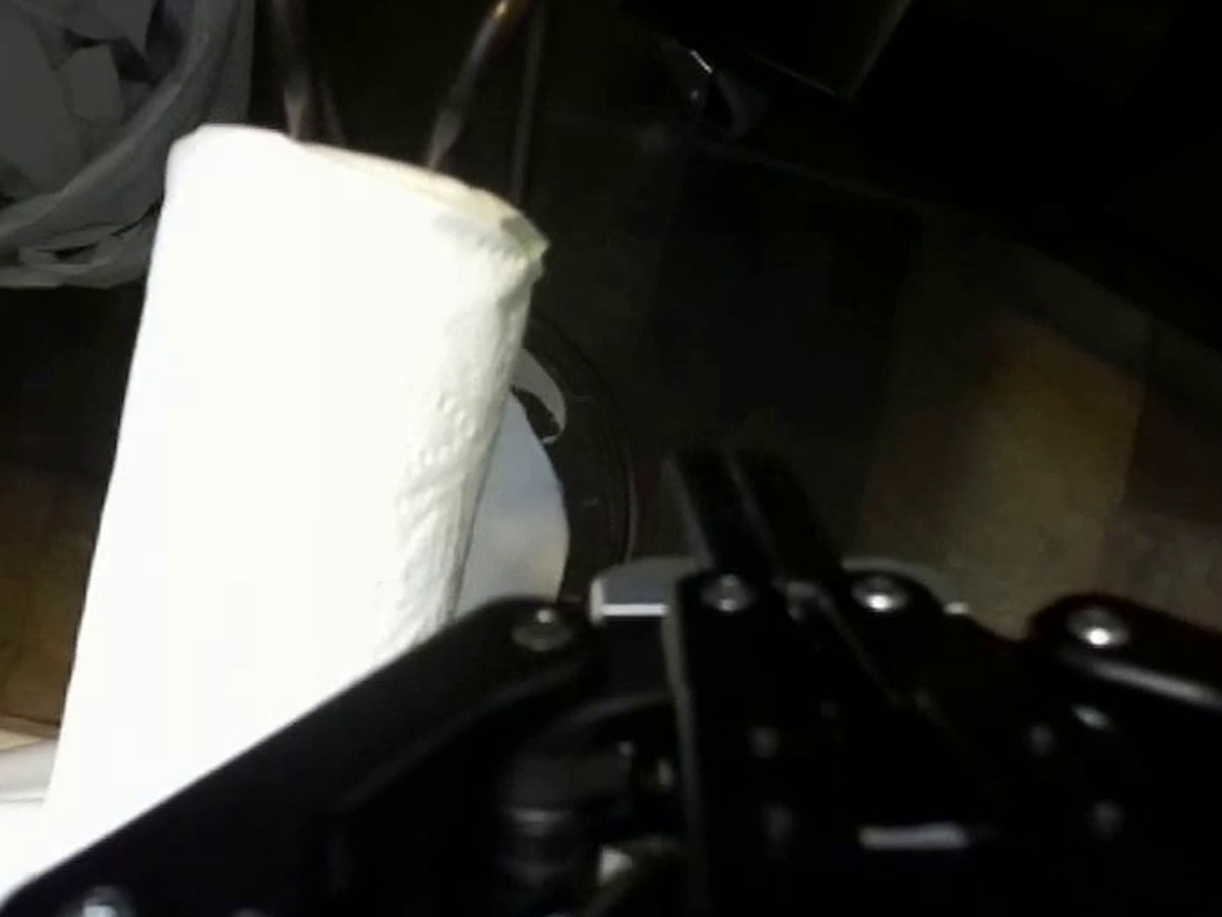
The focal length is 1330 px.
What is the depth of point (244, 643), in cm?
18.3
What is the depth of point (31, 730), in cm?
75.7
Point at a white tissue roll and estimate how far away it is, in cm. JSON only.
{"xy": [345, 269], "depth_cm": 17.9}
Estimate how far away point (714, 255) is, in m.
0.83
